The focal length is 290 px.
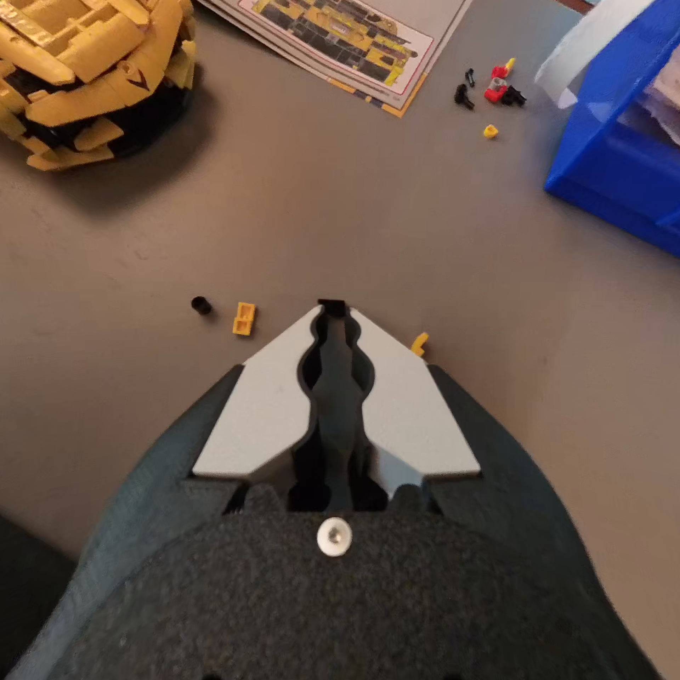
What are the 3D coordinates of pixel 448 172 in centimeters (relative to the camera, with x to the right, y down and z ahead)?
(7.2, -11.0, 18.8)

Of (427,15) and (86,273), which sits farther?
(427,15)

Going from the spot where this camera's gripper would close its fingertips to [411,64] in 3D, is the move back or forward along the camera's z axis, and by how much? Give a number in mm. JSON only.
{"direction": "forward", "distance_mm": 55}

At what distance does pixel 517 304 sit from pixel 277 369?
150mm

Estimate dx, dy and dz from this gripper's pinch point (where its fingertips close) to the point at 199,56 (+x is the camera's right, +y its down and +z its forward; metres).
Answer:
(-0.091, -0.171, 0.035)

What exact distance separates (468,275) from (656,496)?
151 millimetres

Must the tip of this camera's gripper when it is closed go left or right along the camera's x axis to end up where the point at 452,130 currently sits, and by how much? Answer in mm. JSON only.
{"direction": "right", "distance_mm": 79}

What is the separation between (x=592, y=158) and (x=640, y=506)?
182 millimetres

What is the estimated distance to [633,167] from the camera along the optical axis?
146 millimetres

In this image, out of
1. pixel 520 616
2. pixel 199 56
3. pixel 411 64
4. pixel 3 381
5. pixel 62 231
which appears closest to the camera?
pixel 520 616

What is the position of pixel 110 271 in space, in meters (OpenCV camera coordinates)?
(-0.117, -0.035, 0.146)

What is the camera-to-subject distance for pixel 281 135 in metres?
0.180

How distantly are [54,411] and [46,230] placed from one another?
0.094 metres

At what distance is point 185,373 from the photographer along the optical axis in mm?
138

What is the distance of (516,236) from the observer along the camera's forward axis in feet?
0.594

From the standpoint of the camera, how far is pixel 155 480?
2.45 inches

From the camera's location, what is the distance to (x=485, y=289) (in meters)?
0.169

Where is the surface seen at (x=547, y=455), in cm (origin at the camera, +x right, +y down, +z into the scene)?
(10.8, 6.0, 14.8)

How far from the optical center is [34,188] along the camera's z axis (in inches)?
5.98

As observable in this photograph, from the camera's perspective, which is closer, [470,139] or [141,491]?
[141,491]

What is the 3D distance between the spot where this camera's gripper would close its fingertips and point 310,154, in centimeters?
10.6

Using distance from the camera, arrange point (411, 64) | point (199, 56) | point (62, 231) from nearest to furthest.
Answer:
point (62, 231) < point (199, 56) < point (411, 64)

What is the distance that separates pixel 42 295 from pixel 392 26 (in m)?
0.293

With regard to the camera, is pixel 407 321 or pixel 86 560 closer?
pixel 86 560

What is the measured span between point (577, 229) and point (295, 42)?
23.0 centimetres

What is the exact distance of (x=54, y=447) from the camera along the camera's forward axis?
0.124 meters

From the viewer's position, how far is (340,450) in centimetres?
13.7
